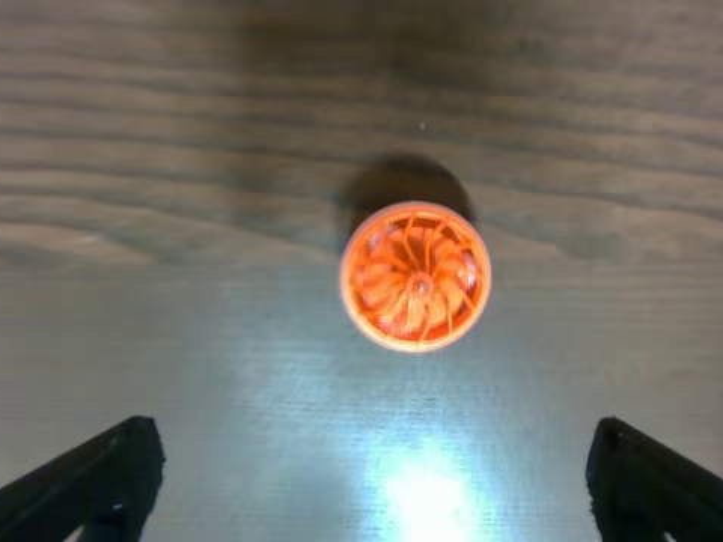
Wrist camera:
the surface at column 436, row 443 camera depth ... 20.2 cm
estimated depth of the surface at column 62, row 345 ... 19.5 cm
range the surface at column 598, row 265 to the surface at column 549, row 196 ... 3.4 cm
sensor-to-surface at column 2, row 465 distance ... 20.4 cm
